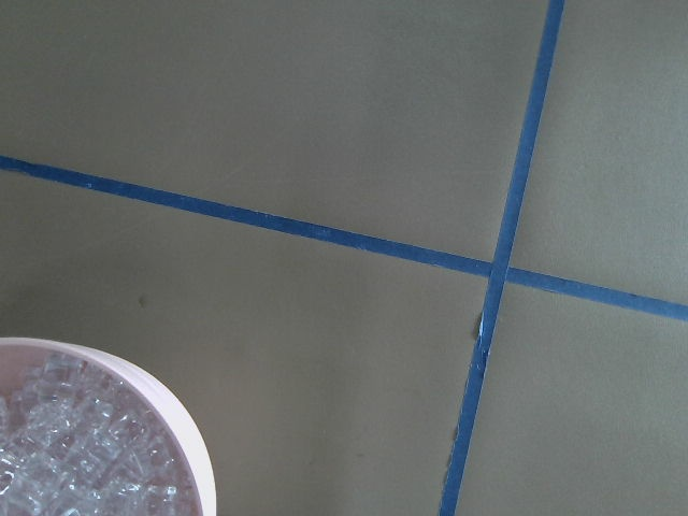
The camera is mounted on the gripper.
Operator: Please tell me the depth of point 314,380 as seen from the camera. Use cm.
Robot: 33.7 cm.
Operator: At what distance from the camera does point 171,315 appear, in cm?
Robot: 34.4 cm.
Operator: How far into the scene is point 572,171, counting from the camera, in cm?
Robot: 33.7 cm.
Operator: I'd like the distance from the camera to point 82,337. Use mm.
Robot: 346 mm.
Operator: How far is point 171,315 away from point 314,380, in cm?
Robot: 10.8 cm.
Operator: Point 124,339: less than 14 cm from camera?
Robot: No.
